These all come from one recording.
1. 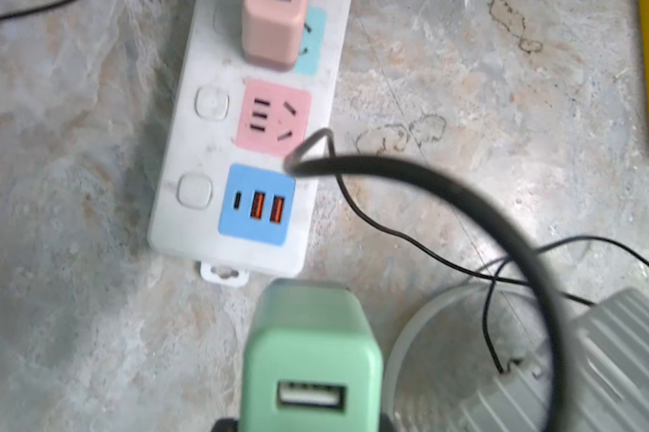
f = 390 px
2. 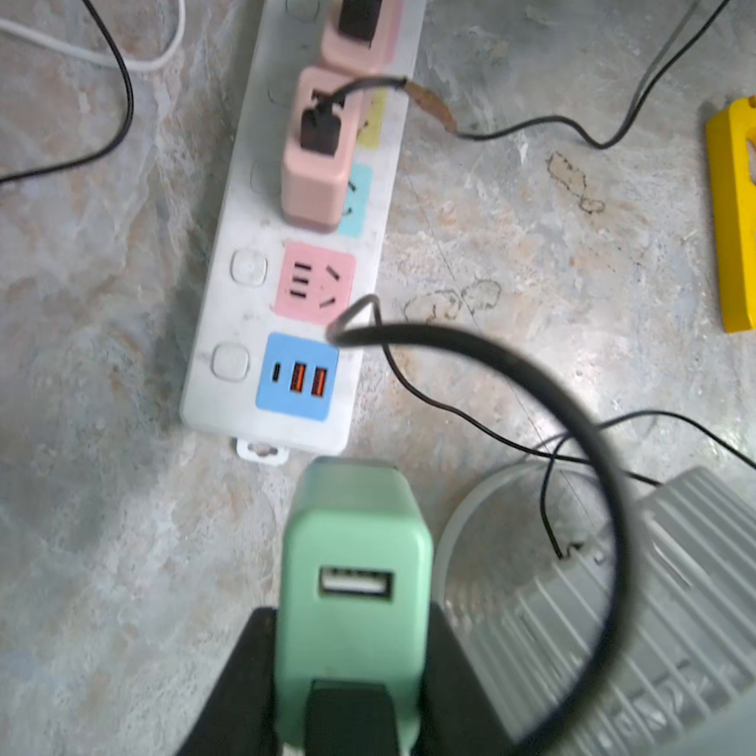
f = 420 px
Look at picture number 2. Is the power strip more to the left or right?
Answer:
left
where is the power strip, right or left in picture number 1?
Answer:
left
